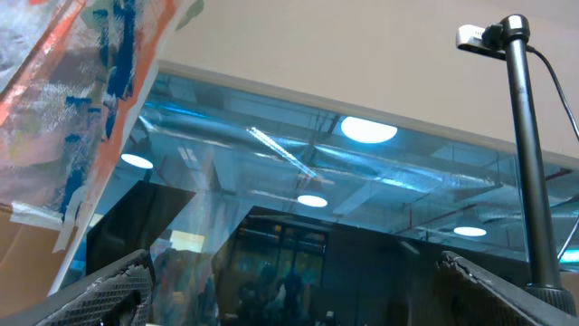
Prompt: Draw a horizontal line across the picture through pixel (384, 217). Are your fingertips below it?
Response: yes

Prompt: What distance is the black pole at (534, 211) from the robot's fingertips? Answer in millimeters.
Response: 297 millimeters

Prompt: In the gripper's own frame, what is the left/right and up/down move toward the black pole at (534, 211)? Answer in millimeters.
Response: 233 millimeters right / 91 millimeters down

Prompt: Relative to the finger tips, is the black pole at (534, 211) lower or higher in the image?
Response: higher

